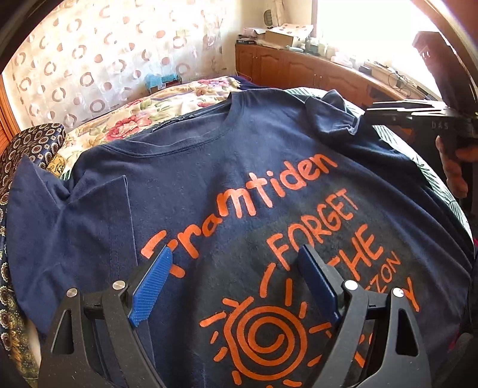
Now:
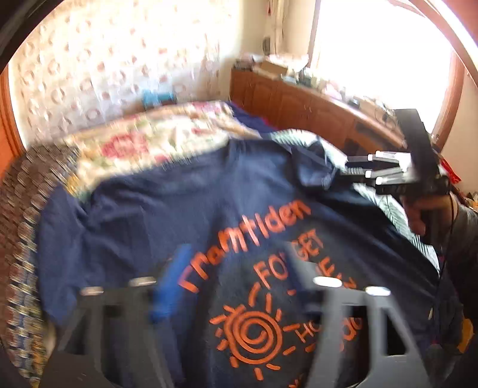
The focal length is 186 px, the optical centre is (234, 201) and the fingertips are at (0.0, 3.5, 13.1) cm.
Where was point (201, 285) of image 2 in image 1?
[190, 268]
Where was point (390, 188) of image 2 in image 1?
[430, 123]
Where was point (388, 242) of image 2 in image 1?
[425, 206]
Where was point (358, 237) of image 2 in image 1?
[395, 197]
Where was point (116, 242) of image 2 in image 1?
[95, 219]
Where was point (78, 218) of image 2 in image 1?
[58, 197]
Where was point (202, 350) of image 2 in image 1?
[191, 362]
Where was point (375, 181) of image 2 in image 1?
[411, 114]
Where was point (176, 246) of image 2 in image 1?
[161, 216]
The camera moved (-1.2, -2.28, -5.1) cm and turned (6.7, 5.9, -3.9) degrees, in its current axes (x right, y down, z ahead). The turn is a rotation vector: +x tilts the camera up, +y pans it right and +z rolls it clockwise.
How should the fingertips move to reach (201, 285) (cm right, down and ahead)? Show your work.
In image 1: (190, 268)
Lens distortion: small
With the camera's turn undone = (190, 268) rotated by (-6.7, -5.9, 3.9) degrees = (161, 292)
Parallax in x = 161 − 201 = -40 px
Pixels from centre = 161 − 234 = -73 px
Depth = (focal length × move right − pixels from centre × move ahead) ÷ parallax = (186 × (-1.2) − (-73) × (-5.1)) ÷ (-40) = (-223.2 − 372.3) ÷ (-40) = -595.5 ÷ (-40) = 14.9 cm
Right of the camera ≈ -2.9 cm
Down from the camera ≈ 7.4 cm
From the fingertips = (right, down, depth) − fingertips = (-2.9, 7.4, 14.9) − (0.0, 3.5, 13.1) = (-2.9, 3.9, 1.8) cm
If I closed now, would that point be between the fingertips? no
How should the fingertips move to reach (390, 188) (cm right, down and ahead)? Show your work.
In image 1: (430, 123)
Lens distortion: too large to triangulate
Depth ≈ 15.9 cm
Right of the camera ≈ 18.5 cm
Down from the camera ≈ -1.6 cm
From the fingertips = (right, down, depth) − fingertips = (18.5, -1.6, 15.9) − (0.0, 3.5, 13.1) = (18.5, -5.1, 2.8) cm
If I closed now, would that point be between the fingertips? no
